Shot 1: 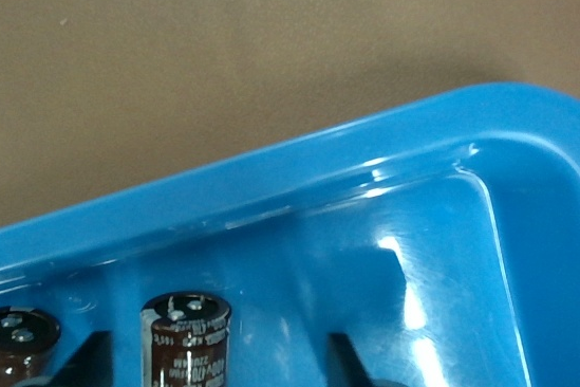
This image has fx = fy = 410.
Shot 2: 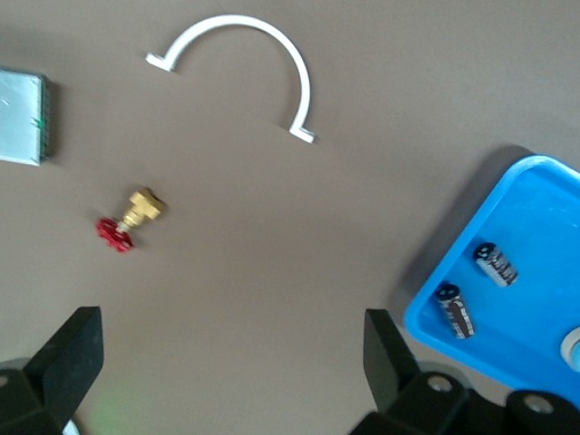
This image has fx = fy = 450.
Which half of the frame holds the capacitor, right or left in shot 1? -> Left
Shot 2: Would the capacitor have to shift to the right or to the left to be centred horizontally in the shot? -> Left
